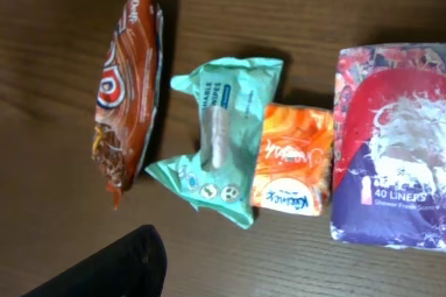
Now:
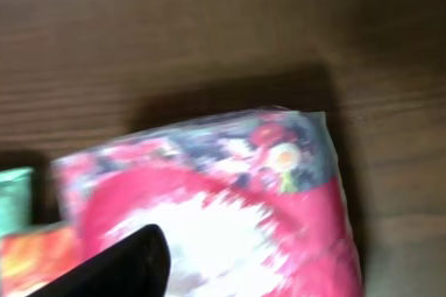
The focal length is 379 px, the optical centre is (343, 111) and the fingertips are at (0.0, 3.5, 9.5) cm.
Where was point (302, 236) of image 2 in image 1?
out of view
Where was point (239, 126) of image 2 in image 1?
out of view
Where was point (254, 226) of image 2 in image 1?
out of view
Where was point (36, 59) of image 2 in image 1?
out of view
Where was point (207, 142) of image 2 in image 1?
out of view
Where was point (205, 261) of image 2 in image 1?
out of view
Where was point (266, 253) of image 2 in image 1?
out of view
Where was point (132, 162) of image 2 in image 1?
[399, 62]
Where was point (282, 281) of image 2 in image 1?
out of view
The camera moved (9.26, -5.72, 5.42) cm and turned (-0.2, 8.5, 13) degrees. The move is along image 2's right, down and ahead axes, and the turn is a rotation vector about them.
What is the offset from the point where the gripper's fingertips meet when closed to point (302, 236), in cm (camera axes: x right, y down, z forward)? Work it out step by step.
Match in image 1: out of view, so can't triangulate
Depth ≈ 16.7 cm
Right of the camera = (x - centre x) * depth / focal length = (302 - 343) * 16.7 / 379 = -1.8 cm
Down from the camera = (y - centre y) * depth / focal length = (236 - 111) * 16.7 / 379 = 5.5 cm
Offset = (right, down, depth) - fingertips = (-1.8, 5.5, 16.7) - (0.0, 3.5, 9.5) = (-1.8, 2.0, 7.2) cm
Between the fingers? no
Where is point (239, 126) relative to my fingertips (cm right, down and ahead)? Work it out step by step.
Match in image 1: out of view, so can't triangulate
Depth ≈ 17.4 cm
Right of the camera = (x - centre x) * depth / focal length = (239 - 343) * 17.4 / 379 = -4.8 cm
Down from the camera = (y - centre y) * depth / focal length = (126 - 111) * 17.4 / 379 = 0.7 cm
Offset = (right, down, depth) - fingertips = (-4.8, 0.7, 17.4) - (0.0, 3.5, 9.5) = (-4.8, -2.8, 7.9) cm
Between the fingers? no
